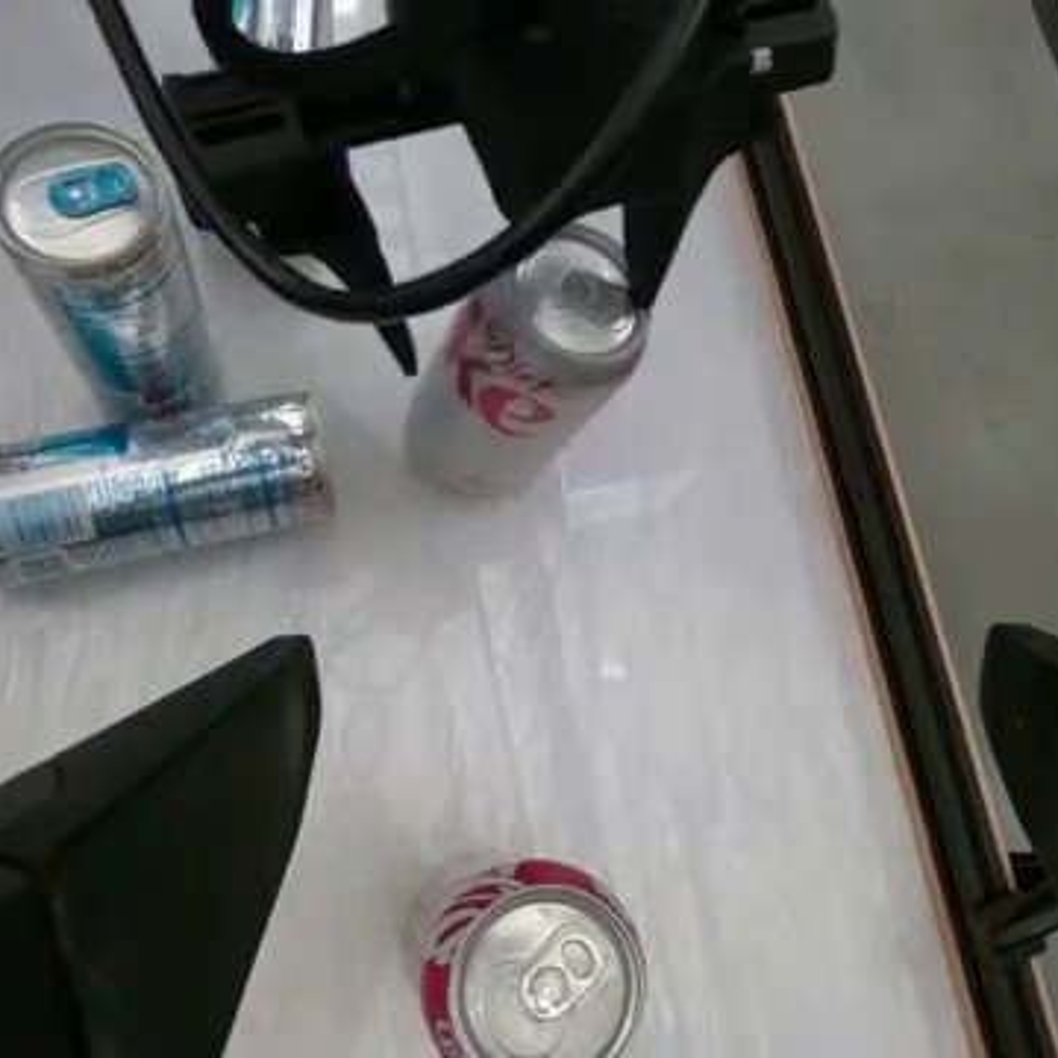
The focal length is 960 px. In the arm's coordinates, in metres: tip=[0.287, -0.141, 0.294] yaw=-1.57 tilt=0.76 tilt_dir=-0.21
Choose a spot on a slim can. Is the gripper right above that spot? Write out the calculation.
Slim can: at (524, 938)
Spot straight below the gripper: (443, 840)
Offset right in the picture ≈ 0.014 m
Offset up in the picture ≈ -0.033 m
Picture right, in the arm's axes = (cos(yaw), sin(yaw)) = (cos(-1.57), sin(-1.57)) = (0.001, -1.000)
Picture up, in the arm's axes = (-sin(yaw), cos(yaw)) = (1.000, 0.001)
Move = offset right · picture right + offset up · picture up = 0.014 · (0.001, -1.000) + (-0.033) · (1.000, 0.001) = (-0.033, -0.014) m
New position = tip + move = (0.287, -0.141) + (-0.033, -0.014) = (0.254, -0.155) m
Length of the move = √((-0.033)² + (-0.014)²) = 0.036 m
Lined up (within 0.02 m)? 0.036 ≥ 0.02, so no
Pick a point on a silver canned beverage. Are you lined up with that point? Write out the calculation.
Silver canned beverage: at (545, 342)
Spot straight below the gripper: (443, 840)
Offset right in the picture ≈ 0.015 m
Offset up in the picture ≈ 0.147 m
Picture right, in the arm's axes = (cos(yaw), sin(yaw)) = (cos(-1.57), sin(-1.57)) = (0.001, -1.000)
Picture up, in the arm's axes = (-sin(yaw), cos(yaw)) = (1.000, 0.001)
Move = offset right · picture right + offset up · picture up = 0.015 · (0.001, -1.000) + 0.147 · (1.000, 0.001) = (0.147, -0.015) m
New position = tip + move = (0.287, -0.141) + (0.147, -0.015) = (0.434, -0.156) m
Length of the move = √(0.147² + (-0.015)²) = 0.148 m
Lined up (within 0.02 m)? 0.148 ≥ 0.02, so no
